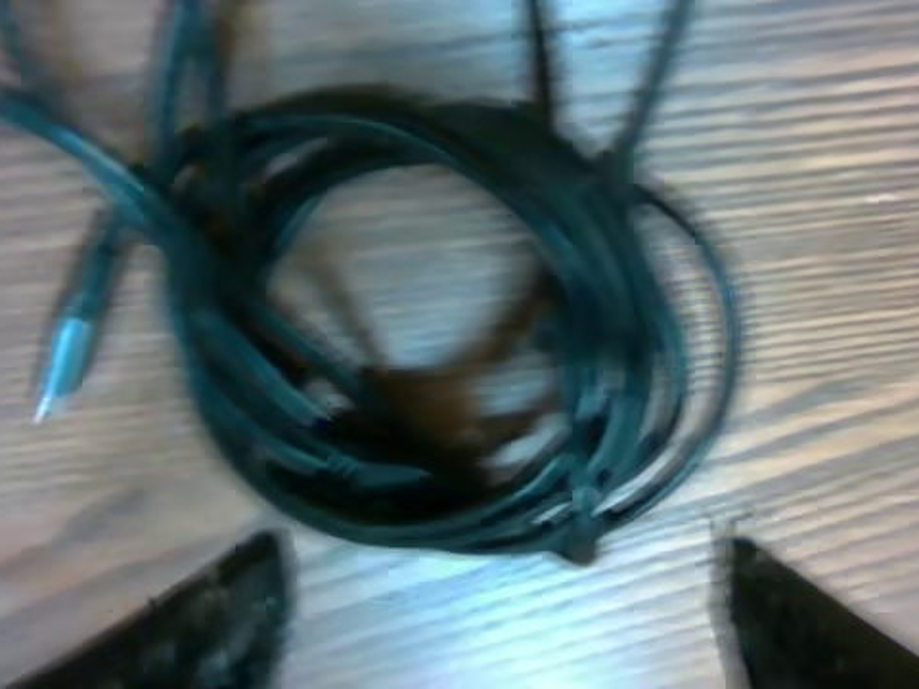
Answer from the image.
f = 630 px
Figure out whether the silvery plug located at (69, 355) lies left or right of the hand.
(A) right (B) left
B
How far forward along the gripper's axis does the silvery plug located at (69, 355) sit relative to the gripper's fingertips?
(A) 4.3 inches (B) 2.0 inches
B
